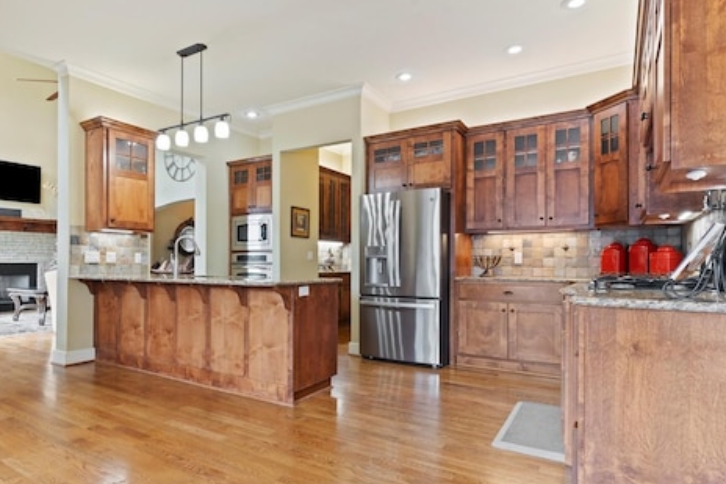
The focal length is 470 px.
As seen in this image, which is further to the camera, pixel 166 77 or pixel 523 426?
pixel 166 77

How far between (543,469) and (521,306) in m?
2.26

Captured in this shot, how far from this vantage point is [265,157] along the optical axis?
6492mm

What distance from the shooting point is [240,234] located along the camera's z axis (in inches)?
264

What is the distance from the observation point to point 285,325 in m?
3.46

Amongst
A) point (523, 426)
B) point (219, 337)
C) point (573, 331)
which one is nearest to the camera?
point (573, 331)

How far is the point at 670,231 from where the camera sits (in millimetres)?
4565

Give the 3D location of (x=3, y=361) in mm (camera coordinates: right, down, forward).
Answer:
(-3813, 1261, 4542)

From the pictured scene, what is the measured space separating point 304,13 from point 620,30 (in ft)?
8.73

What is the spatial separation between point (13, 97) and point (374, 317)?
8962 millimetres

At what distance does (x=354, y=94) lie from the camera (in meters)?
5.32

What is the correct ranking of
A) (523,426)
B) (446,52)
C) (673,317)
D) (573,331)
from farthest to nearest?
(446,52) → (523,426) → (573,331) → (673,317)

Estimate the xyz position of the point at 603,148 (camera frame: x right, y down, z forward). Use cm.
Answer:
(208, -81, 444)

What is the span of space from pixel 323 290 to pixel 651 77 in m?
2.48

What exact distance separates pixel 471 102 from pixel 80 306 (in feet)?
15.7

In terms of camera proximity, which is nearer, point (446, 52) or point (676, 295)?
point (676, 295)

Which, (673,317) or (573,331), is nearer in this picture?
(673,317)

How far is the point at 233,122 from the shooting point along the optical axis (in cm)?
655

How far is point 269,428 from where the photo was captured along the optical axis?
2.88 metres

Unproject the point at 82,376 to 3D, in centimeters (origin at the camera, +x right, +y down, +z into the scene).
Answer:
(-259, 124, 401)

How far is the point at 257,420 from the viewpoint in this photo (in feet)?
9.92

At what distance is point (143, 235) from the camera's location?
17.1ft

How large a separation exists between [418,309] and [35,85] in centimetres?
942
